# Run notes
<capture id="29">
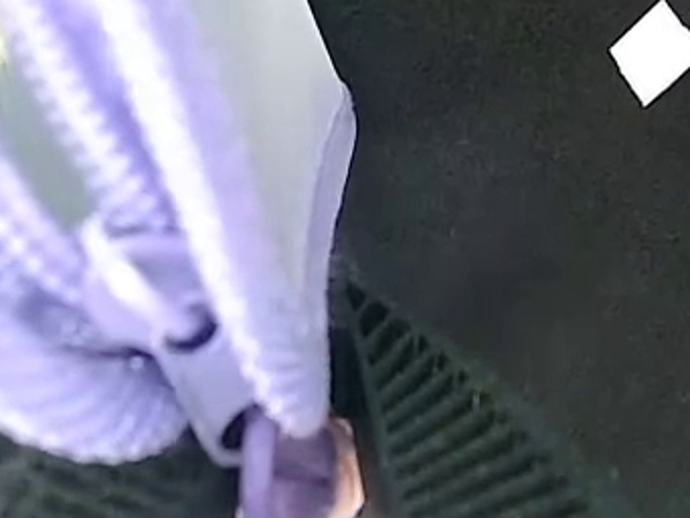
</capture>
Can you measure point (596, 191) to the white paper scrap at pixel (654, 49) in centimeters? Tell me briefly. 4.6 cm or so.
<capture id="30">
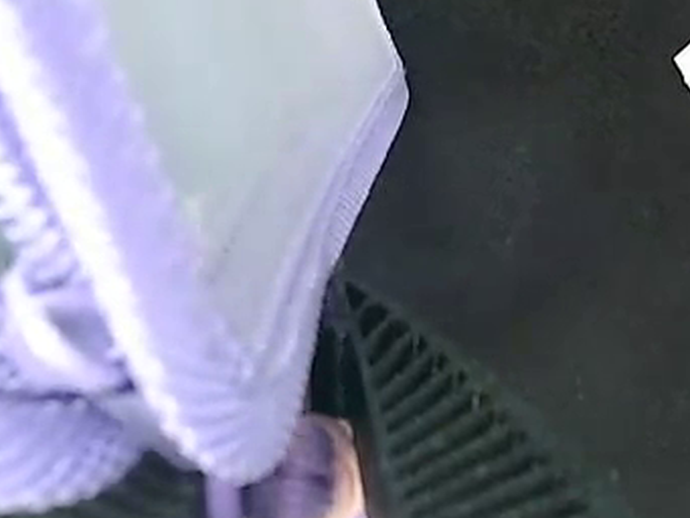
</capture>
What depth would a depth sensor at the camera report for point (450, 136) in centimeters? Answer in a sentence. I'd estimate 26.7 cm.
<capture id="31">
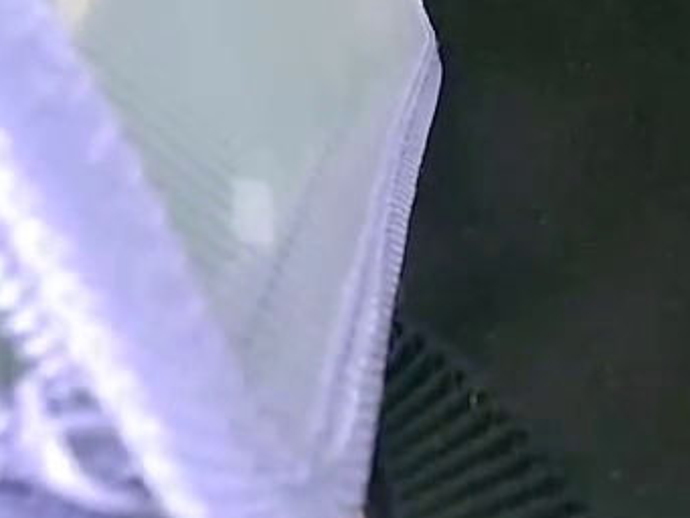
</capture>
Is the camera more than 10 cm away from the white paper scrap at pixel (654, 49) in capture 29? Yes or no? yes
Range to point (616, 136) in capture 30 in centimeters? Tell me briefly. About 27.1 cm.
